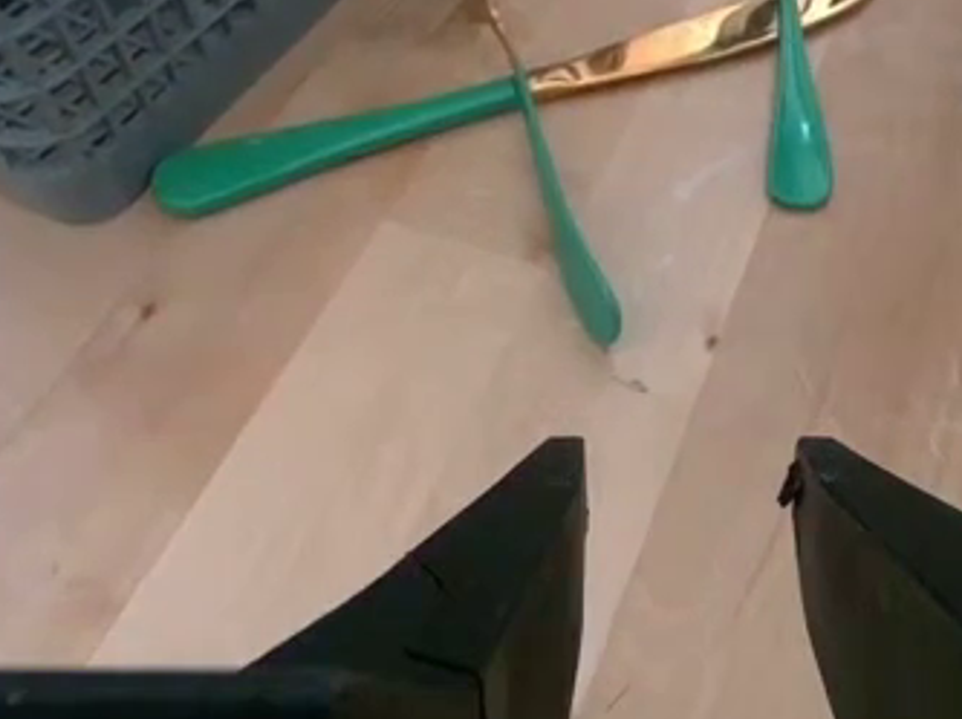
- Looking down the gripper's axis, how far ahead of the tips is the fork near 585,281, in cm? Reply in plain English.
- In the gripper's forward direction, the gap from the tips to the fork near 585,281 measures 12.3 centimetres.
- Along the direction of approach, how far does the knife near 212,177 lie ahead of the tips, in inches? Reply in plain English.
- For the fingertips to be even with the knife near 212,177, the arm must advance 6.0 inches.
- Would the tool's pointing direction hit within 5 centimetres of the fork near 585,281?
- yes
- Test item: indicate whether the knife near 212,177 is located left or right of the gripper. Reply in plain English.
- With respect to the fingers, the knife near 212,177 is located on the left.
